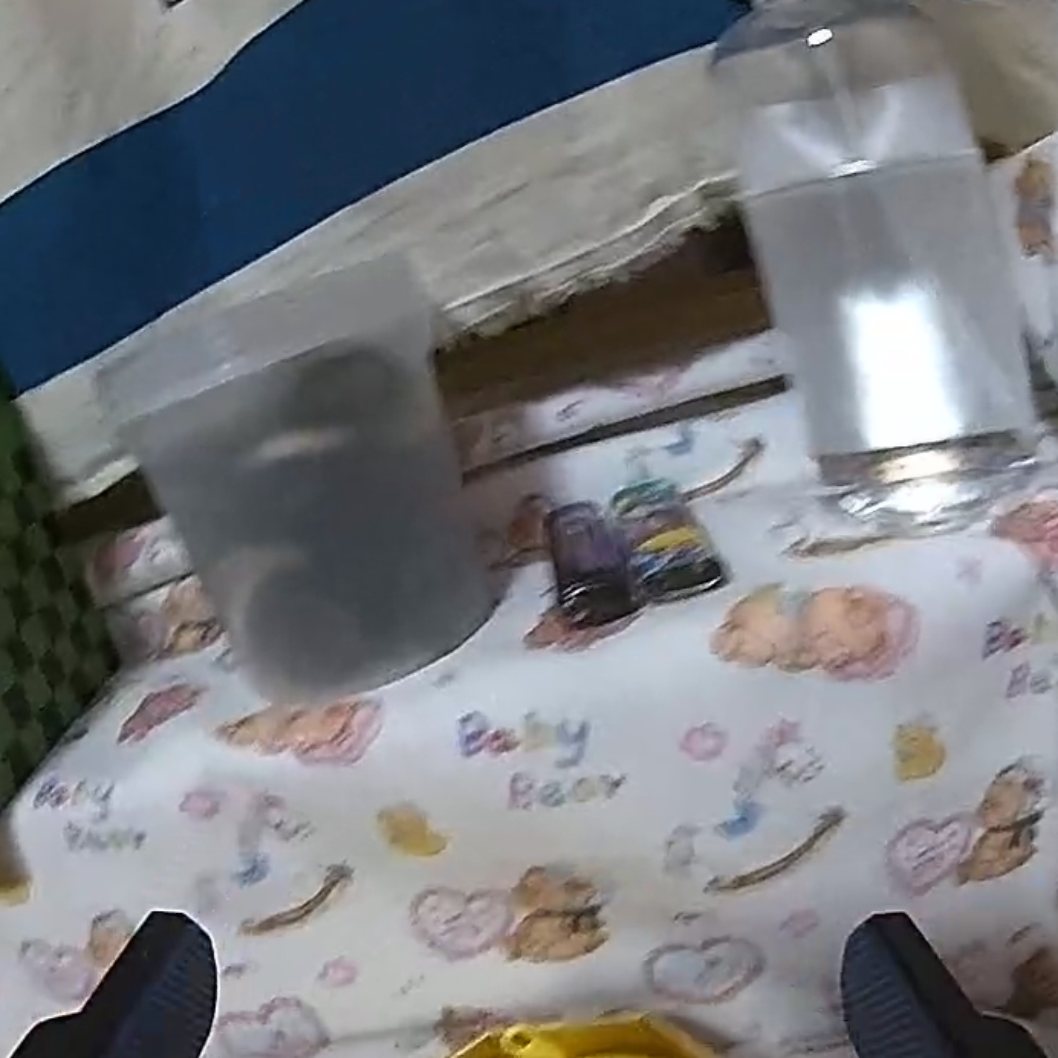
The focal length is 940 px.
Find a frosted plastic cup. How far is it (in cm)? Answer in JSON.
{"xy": [288, 436], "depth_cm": 22.0}
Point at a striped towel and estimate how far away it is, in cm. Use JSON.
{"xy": [16, 0], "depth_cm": 21.9}
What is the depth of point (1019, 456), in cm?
23.8
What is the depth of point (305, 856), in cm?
24.9
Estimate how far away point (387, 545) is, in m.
0.239
